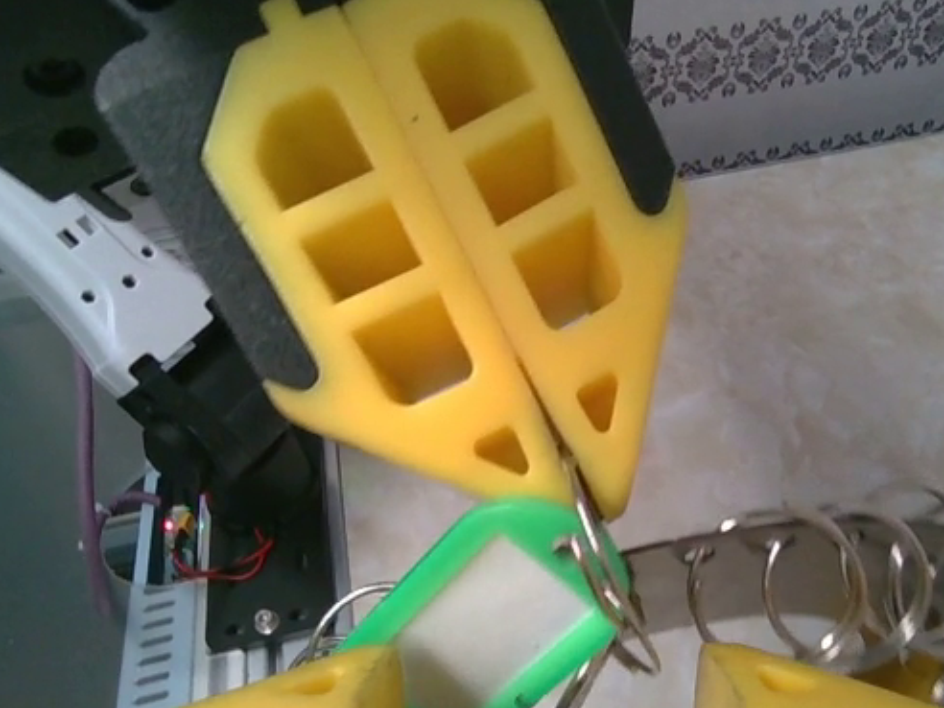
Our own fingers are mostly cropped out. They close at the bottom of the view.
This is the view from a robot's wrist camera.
How far left or right, up or down, and forward or back must the fingertips move to reach the green tag?

left by 0.7 cm, up by 0.8 cm and forward by 0.2 cm

